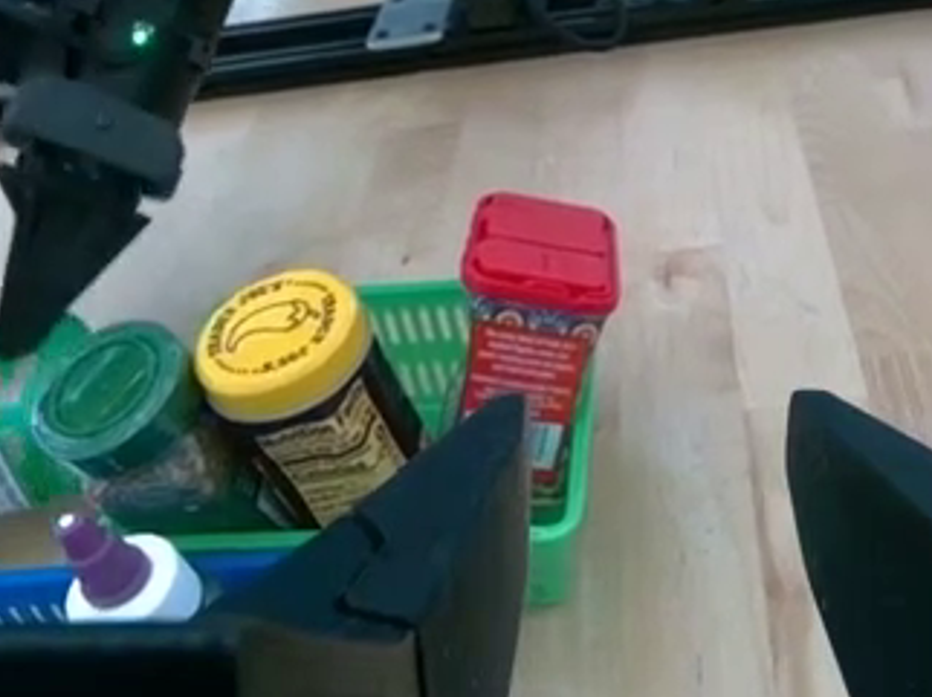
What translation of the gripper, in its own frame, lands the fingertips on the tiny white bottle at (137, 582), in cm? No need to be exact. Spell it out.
left eleven centimetres; down nine centimetres; forward eight centimetres
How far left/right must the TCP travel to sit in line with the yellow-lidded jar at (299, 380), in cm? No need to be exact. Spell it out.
left eight centimetres
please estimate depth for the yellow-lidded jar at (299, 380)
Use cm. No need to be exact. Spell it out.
twenty-five centimetres
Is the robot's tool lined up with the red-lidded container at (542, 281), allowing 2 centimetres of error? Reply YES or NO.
NO
